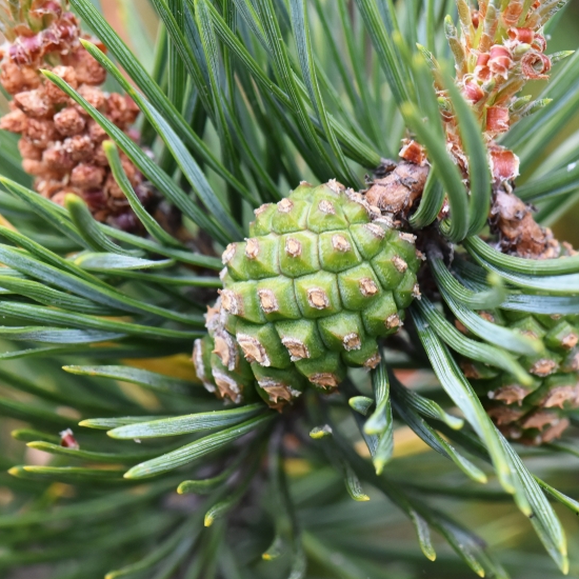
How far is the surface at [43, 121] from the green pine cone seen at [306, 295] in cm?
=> 4.1 cm
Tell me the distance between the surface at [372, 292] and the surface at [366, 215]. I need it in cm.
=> 1.0 cm
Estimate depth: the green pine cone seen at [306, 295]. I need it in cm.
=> 13.0 cm
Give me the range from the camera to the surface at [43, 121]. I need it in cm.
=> 14.4 cm
